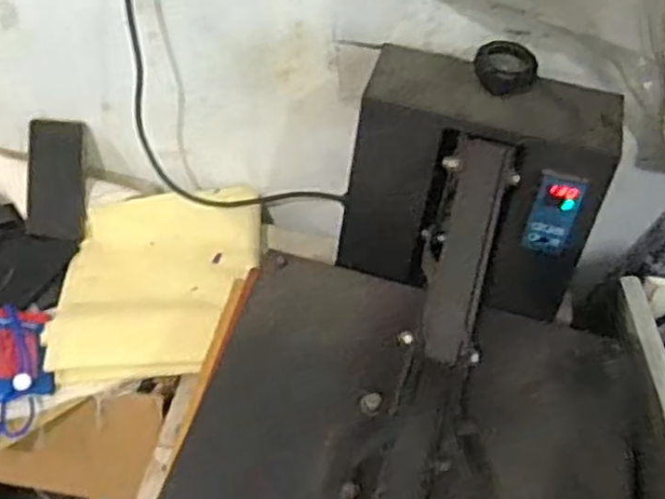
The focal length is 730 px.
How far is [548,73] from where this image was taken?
79.0cm

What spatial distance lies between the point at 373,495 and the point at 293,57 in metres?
0.488

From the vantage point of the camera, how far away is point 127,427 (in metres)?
0.853

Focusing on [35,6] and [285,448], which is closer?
[285,448]

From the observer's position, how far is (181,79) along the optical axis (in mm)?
885

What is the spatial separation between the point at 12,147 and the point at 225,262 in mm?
361

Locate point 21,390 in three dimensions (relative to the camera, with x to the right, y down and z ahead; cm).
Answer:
(-33.6, 15.2, 79.6)

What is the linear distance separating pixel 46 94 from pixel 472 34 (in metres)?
0.552

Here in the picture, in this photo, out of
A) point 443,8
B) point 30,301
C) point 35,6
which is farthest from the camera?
point 30,301

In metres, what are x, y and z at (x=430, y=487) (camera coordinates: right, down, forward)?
(0.080, 0.194, 0.610)

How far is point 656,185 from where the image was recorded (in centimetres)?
105.8

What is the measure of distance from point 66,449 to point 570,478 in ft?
1.810

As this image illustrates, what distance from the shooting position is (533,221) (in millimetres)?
755

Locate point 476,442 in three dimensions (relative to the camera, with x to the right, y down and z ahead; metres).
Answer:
(0.123, 0.163, 0.629)

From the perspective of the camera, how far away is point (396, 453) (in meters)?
0.621

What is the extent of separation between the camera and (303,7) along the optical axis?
2.553 ft

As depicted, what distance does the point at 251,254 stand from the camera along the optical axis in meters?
0.931

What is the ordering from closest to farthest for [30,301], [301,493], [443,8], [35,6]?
[301,493], [443,8], [35,6], [30,301]

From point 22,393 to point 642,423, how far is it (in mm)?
646

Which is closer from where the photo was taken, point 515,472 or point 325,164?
point 515,472

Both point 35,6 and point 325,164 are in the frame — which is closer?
point 35,6

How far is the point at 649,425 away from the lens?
713 millimetres

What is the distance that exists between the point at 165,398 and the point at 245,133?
347mm
